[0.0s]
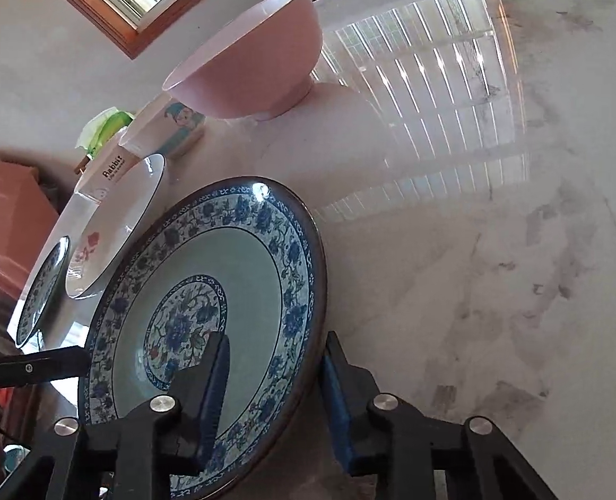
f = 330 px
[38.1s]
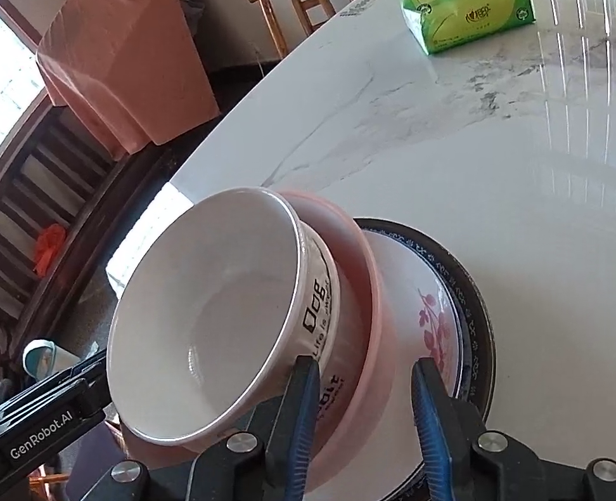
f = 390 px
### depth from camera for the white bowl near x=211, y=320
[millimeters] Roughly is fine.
The camera is 181 mm from the white bowl near x=211, y=320.

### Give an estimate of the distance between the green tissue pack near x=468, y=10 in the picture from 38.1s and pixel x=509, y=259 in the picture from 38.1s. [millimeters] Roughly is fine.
Around 276 mm, point to point.

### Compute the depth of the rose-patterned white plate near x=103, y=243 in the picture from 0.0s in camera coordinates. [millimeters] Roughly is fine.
324 mm.

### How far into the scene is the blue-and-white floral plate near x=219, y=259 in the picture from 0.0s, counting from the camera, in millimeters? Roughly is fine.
Depth: 187 mm.

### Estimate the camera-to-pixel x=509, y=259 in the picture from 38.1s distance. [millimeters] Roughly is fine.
About 215 mm from the camera.

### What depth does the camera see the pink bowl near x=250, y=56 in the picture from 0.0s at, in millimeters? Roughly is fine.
The pink bowl near x=250, y=56 in the picture from 0.0s sits about 186 mm away.

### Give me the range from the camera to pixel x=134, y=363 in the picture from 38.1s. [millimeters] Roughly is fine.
Close to 162 mm.

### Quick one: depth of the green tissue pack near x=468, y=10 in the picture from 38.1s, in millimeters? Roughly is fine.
Close to 319 mm.

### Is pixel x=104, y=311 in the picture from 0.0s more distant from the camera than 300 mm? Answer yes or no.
No.

